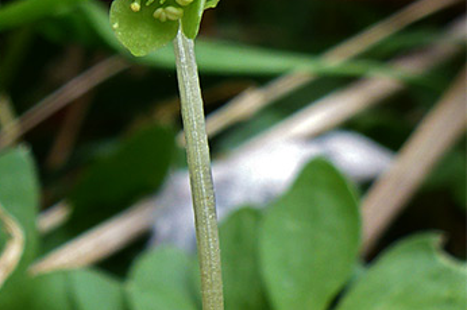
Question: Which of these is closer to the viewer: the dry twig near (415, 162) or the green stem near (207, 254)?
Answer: the green stem

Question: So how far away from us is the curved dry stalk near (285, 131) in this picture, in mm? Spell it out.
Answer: seventy-nine millimetres

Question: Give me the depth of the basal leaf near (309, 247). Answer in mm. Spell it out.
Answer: sixty-three millimetres

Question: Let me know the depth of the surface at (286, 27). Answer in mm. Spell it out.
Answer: ninety millimetres

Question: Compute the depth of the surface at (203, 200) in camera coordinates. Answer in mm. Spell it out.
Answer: forty-eight millimetres

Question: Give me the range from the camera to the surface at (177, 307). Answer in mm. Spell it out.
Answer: sixty-four millimetres

